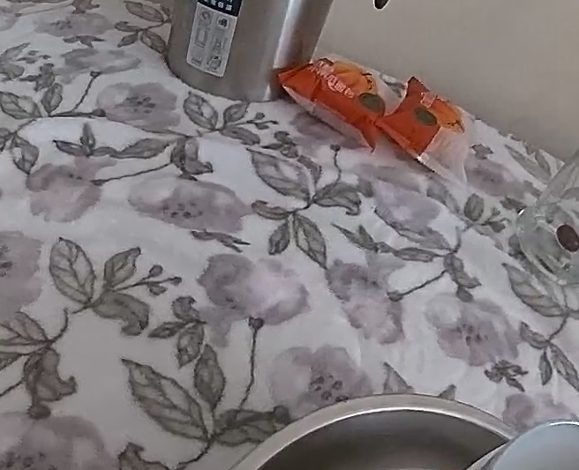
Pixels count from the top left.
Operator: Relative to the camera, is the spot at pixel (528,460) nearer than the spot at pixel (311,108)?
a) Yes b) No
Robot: a) Yes
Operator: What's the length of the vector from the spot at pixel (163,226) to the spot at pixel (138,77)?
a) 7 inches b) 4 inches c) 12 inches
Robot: a) 7 inches
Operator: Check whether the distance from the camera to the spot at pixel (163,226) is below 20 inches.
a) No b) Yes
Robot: b) Yes
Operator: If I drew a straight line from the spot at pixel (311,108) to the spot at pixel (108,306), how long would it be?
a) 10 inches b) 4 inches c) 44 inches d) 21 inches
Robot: a) 10 inches
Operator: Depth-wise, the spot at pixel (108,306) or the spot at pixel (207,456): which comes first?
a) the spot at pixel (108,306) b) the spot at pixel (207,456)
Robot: b) the spot at pixel (207,456)
